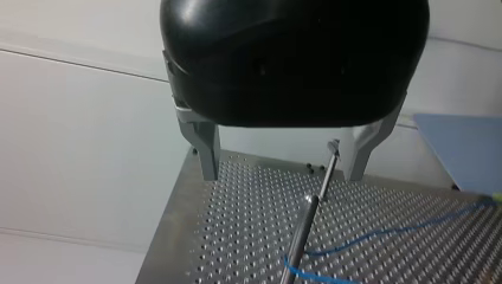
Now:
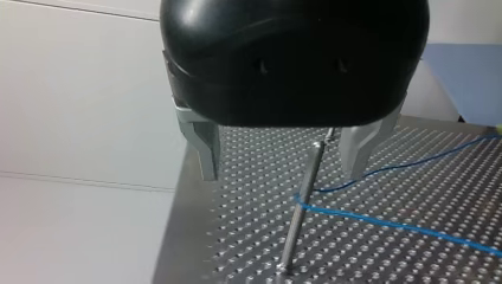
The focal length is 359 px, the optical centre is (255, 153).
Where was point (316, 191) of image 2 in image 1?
[307, 254]
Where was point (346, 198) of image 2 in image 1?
[339, 264]
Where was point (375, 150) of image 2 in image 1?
[370, 214]
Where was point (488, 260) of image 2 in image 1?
out of view
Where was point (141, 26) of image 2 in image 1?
[138, 83]
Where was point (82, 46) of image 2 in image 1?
[77, 99]
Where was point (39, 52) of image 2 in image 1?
[33, 103]
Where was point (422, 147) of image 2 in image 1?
[418, 212]
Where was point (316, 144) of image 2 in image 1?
[309, 199]
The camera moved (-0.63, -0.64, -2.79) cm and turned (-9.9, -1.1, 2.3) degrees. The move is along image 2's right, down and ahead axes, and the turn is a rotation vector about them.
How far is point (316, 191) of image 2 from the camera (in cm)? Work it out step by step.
Same point in image 1: (307, 254)
Lens distortion: small
With the camera's turn undone = (307, 254) rotated by (9.9, 1.1, -2.3) degrees = (315, 188)
Parallax in y = 188 - 191 = -3 px, too small to triangulate
Depth: about 51.0 cm
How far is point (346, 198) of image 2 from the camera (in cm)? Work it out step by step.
Same point in image 1: (339, 264)
Lens distortion: small
With the camera's turn undone = (339, 264) rotated by (9.9, 1.1, -2.3) degrees = (346, 196)
Parallax in y = 196 - 198 = -2 px, too small to triangulate
Depth: about 51.1 cm
